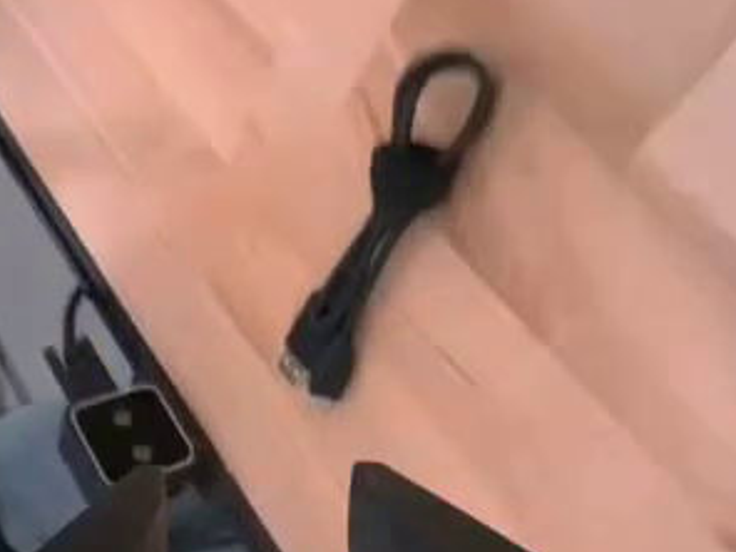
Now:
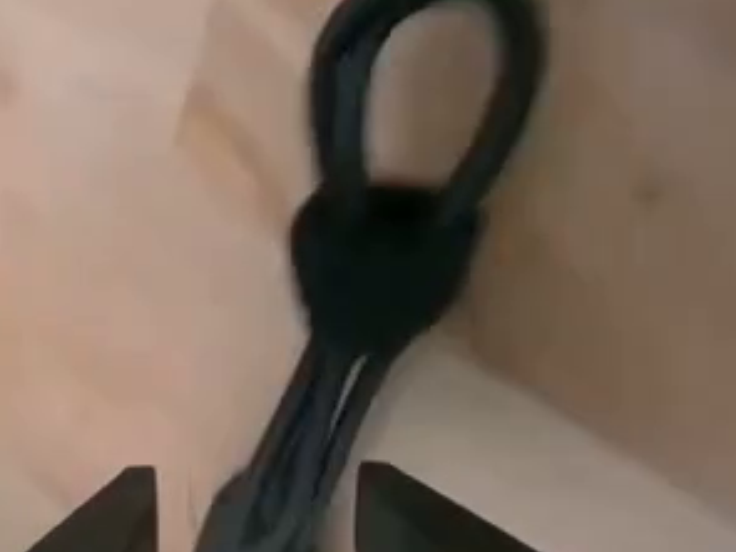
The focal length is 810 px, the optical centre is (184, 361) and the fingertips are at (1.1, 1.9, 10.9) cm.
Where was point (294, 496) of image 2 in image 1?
[346, 294]
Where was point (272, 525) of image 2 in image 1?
[332, 309]
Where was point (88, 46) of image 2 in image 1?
[315, 51]
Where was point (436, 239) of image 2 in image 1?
[433, 168]
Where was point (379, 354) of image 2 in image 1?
[399, 220]
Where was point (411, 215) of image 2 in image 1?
[427, 157]
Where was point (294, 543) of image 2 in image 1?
[342, 323]
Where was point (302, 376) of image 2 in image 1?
[364, 229]
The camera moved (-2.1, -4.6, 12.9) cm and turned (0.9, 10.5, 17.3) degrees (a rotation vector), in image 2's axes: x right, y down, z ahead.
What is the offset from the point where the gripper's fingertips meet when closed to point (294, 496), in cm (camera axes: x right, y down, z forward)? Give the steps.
In image 1: (346, 294)
Lens distortion: small
Corrected for the turn = (346, 294) rotated by (-0.9, -10.5, -17.3) degrees = (173, 285)
Shift in y = 285 − 496 = -211 px
Pixels from centre = 285 − 361 = -76 px
Depth = (focal length × move down − pixels from centre × move ahead) / shift = (810 × (-4.6) − (-76) × 12.9) / (-211) = (-3726 − (-980.4)) / (-211) = -2745.6 / (-211) = 13.0 cm
Right of the camera = (x − centre x) × depth / focal length = (294 − 184) × 13.0 / 810 = 1.8 cm
Down from the camera = (y − centre y) × depth / focal length = (496 − 361) × 13.0 / 810 = 2.2 cm
Offset = (right, down, depth) − fingertips = (1.8, 2.2, 13.0) − (1.1, 1.9, 10.9) = (0.7, 0.3, 2.1) cm
Is that point where the fingertips would close? no
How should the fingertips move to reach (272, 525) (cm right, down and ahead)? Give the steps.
In image 1: (332, 309)
Lens distortion: small
Corrected for the turn = (332, 309) rotated by (-0.9, -10.5, -17.3) degrees = (164, 303)
Shift in y = 303 − 525 = -222 px
Pixels from centre = 303 − 361 = -58 px
Depth = (focal length × move down − pixels from centre × move ahead) / shift = (810 × (-4.6) − (-58) × 12.9) / (-222) = (-3726 − (-748.2)) / (-222) = -2977.8 / (-222) = 13.4 cm
Right of the camera = (x − centre x) × depth / focal length = (272 − 184) × 13.4 / 810 = 1.5 cm
Down from the camera = (y − centre y) × depth / focal length = (525 − 361) × 13.4 / 810 = 2.7 cm
Offset = (right, down, depth) − fingertips = (1.5, 2.7, 13.4) − (1.1, 1.9, 10.9) = (0.4, 0.8, 2.5) cm
Is that point where the fingertips would close? no
